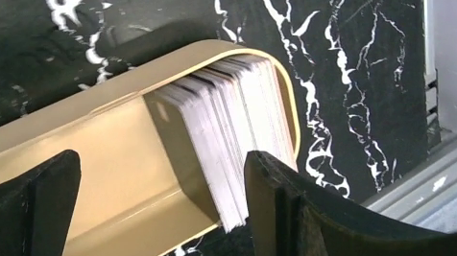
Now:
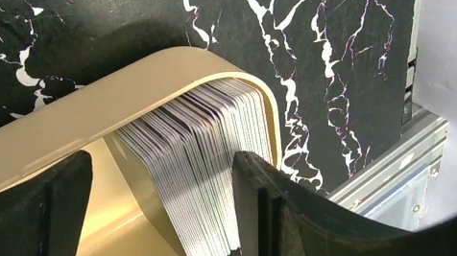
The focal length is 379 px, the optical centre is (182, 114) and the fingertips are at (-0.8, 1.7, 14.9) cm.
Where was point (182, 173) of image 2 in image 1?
[211, 122]
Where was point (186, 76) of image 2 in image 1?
[214, 52]
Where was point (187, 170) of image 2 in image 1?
[214, 120]
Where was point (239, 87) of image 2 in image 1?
[256, 59]
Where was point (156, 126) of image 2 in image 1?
[189, 85]
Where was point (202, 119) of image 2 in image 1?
[225, 79]
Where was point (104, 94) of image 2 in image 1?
[151, 67]
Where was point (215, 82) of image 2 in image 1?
[237, 57]
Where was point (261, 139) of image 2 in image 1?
[277, 109]
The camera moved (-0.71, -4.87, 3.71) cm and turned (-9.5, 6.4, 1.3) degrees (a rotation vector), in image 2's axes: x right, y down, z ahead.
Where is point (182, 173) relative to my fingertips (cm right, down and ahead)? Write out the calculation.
In image 1: (211, 122)
Lens distortion: small
Without the rotation = (211, 122) rotated by (9.5, -6.4, -1.3) degrees = (168, 59)
Disparity in y = 59 - 173 = -114 px
Pixels from centre = 59 - 114 = -55 px
Depth = (focal length * move down - pixels from centre * move ahead) / disparity = (379 * (-4.87) - (-55) * 3.71) / (-114) = (-1845.73 - (-204.05)) / (-114) = -1641.68 / (-114) = 14.4 cm
Right of the camera = (x - centre x) * depth / focal length = (182 - 182) * 14.4 / 379 = 0.0 cm
Down from the camera = (y - centre y) * depth / focal length = (173 - 114) * 14.4 / 379 = 2.2 cm
From the fingertips = (right, down, depth) - fingertips = (0.0, 2.2, 14.4) - (-0.8, 1.7, 14.9) = (0.8, 0.5, -0.5) cm
If I closed now, would that point be between the fingertips? yes
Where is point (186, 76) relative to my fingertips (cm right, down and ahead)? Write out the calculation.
In image 1: (214, 52)
Lens distortion: small
Without the rotation = (214, 52) rotated by (9.5, -6.4, -1.3) degrees = (170, -15)
Disparity in y = -15 - 76 = -91 px
Pixels from centre = -15 - 114 = -129 px
Depth = (focal length * move down - pixels from centre * move ahead) / disparity = (379 * (-4.87) - (-129) * 3.71) / (-91) = (-1845.73 - (-478.59)) / (-91) = -1367.14 / (-91) = 15.0 cm
Right of the camera = (x - centre x) * depth / focal length = (186 - 182) * 15.0 / 379 = 0.2 cm
Down from the camera = (y - centre y) * depth / focal length = (76 - 114) * 15.0 / 379 = -1.5 cm
From the fingertips = (right, down, depth) - fingertips = (0.2, -1.5, 15.0) - (-0.8, 1.7, 14.9) = (1.0, -3.2, 0.1) cm
If I closed now, would that point be between the fingertips? no
